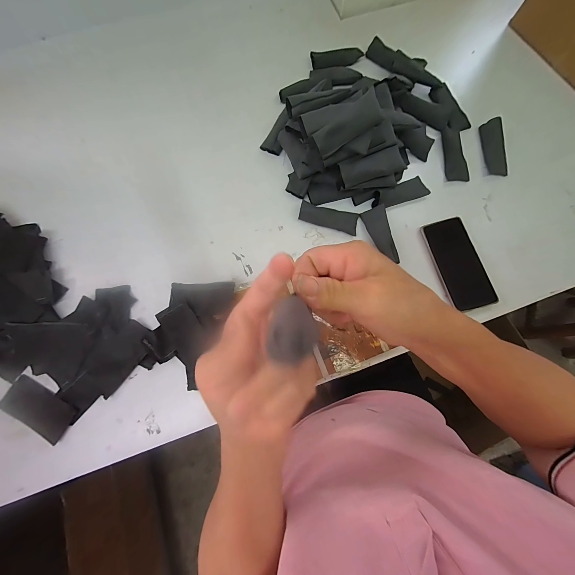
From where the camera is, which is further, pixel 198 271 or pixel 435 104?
pixel 435 104

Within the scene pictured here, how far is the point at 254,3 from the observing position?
1.955 feet

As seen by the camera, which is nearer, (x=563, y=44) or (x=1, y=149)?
(x=563, y=44)

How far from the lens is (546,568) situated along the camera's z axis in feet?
0.519

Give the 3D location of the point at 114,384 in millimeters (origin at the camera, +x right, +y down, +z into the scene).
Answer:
(-275, 155, 406)

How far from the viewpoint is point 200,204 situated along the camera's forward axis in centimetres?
47.6

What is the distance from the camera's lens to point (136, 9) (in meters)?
0.628

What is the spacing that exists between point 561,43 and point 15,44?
1152 millimetres

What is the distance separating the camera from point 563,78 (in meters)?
0.530

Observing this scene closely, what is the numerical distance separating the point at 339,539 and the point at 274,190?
476mm

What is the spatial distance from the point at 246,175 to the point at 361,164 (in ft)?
0.711

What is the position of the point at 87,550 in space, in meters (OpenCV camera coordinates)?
(-0.513, 0.673, 0.654)

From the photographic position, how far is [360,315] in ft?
0.554

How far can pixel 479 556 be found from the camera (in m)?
0.173

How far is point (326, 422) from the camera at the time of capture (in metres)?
0.378

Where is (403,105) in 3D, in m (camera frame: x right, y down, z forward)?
(0.221, -0.348, 0.487)

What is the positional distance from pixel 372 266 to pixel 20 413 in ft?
1.861

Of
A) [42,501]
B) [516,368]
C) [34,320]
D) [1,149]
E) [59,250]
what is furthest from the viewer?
[42,501]

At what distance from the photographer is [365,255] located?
0.171 meters

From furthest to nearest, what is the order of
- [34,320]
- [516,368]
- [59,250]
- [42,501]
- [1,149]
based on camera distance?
[42,501]
[1,149]
[59,250]
[34,320]
[516,368]

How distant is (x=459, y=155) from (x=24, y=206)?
2.734ft

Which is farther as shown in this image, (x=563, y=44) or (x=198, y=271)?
(x=563, y=44)

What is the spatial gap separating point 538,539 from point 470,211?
45.6 centimetres
